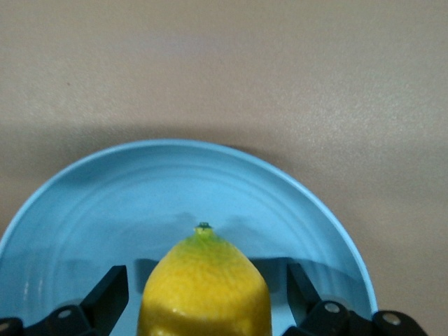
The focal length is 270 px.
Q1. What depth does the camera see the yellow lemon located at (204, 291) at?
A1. 10.3 centimeters

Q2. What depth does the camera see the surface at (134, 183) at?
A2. 14.2 centimeters

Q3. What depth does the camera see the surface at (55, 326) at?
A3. 9.6 centimeters

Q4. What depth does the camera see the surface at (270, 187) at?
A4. 13.4 centimeters

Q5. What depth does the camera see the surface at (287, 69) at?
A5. 14.3 centimeters

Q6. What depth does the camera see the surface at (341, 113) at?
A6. 14.3 centimeters

